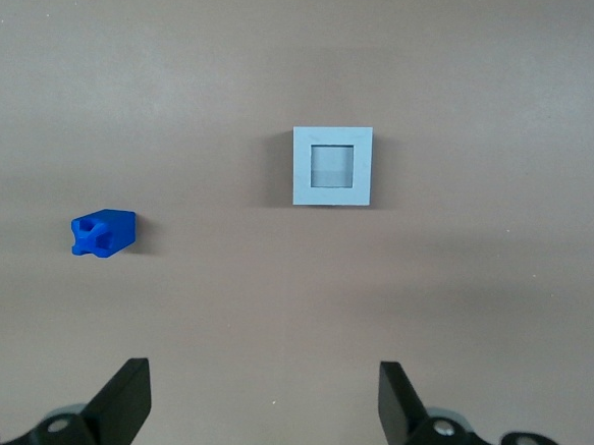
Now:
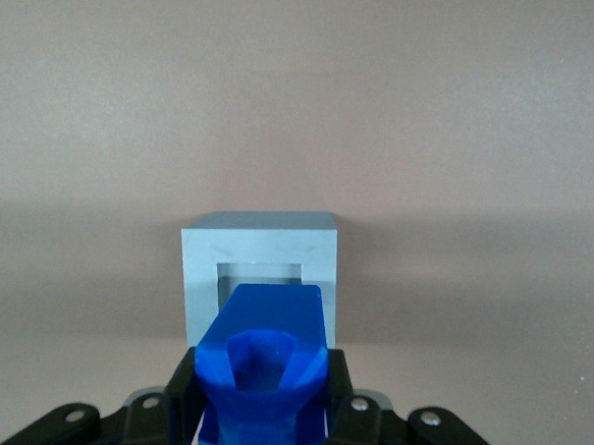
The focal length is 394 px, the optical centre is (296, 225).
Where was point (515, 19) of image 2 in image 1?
[468, 18]
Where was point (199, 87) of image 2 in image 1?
[289, 56]
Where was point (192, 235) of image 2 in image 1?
[298, 130]
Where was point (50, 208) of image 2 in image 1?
[199, 127]
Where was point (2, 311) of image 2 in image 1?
[166, 191]
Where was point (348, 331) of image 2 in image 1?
[372, 201]
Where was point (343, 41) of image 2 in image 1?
[372, 30]
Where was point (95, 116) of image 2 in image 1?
[228, 73]
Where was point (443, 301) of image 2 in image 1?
[427, 183]
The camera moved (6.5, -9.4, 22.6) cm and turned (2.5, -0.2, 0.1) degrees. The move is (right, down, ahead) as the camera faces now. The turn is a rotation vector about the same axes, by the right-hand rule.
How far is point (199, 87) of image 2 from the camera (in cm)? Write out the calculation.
Match in image 1: (289, 56)
Lens distortion: small
With the camera's turn undone = (289, 56) rotated by (-2.5, 0.2, -0.1) degrees = (290, 76)
Parallax in x = 290 - 199 = 91 px
Pixels from centre = 290 - 296 = -6 px
Depth = (focal length · move right - pixels from centre · move ahead) / parallax = (394 · 6.5 - (-6) · 22.6) / 91 = (2561 - (-135.6)) / 91 = 2696.6 / 91 = 29.6 cm
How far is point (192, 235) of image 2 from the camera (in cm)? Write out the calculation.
Match in image 1: (298, 130)
Lens distortion: small
With the camera's turn undone = (298, 130) rotated by (-2.5, 0.2, -0.1) degrees = (299, 148)
Parallax in x = 299 - 192 = 107 px
Pixels from centre = 299 - 296 = 3 px
Depth = (focal length · move right - pixels from centre · move ahead) / parallax = (394 · 6.5 - 3 · 22.6) / 107 = (2561 - 67.8) / 107 = 2493.2 / 107 = 23.3 cm
